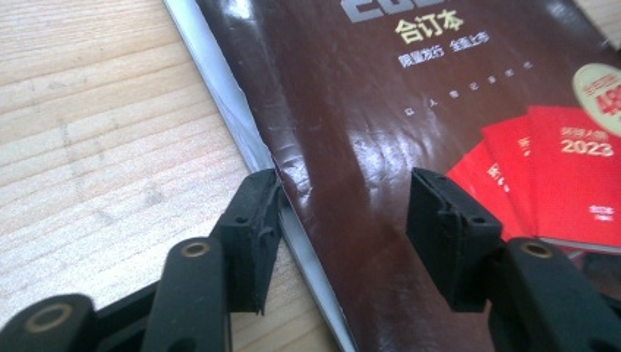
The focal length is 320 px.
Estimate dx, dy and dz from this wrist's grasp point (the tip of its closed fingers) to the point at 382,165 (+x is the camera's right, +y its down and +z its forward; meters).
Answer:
(0.019, -0.012, 0.012)

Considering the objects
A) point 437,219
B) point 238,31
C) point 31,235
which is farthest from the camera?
point 238,31

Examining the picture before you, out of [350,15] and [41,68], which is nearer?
[41,68]

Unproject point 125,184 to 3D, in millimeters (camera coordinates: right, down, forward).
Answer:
(-66, 3, 112)

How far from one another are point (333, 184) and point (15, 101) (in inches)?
4.69

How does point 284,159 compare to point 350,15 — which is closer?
point 284,159

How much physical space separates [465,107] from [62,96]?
0.539ft

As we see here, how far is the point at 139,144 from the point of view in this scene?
11.7 cm

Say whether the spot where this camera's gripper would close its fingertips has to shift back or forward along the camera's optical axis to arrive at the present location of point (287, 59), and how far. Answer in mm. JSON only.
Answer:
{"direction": "forward", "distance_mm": 20}

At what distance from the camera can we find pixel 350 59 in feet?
0.460

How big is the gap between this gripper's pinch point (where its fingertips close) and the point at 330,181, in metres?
0.008

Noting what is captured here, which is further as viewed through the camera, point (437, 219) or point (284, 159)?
point (284, 159)

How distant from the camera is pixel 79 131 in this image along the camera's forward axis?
0.115 metres

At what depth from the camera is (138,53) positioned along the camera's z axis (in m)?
0.129

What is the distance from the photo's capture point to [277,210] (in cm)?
9.2

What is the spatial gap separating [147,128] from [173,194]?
1.12 inches

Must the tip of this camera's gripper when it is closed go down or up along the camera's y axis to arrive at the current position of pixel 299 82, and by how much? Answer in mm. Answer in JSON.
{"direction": "up", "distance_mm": 46}

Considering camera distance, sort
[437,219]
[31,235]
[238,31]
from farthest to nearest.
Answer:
[238,31] > [31,235] > [437,219]

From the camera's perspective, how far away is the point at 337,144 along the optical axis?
0.125 metres

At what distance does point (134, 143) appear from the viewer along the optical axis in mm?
117

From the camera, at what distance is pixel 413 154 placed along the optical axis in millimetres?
130

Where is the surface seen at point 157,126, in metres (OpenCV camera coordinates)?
(-0.058, -0.019, 0.121)

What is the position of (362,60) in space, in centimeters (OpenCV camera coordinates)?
(2.3, -5.1, 14.1)

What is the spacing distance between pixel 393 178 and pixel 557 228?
2.77 inches

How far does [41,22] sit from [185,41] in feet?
0.180

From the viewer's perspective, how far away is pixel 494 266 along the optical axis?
0.068 meters

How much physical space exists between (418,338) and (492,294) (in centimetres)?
4.8
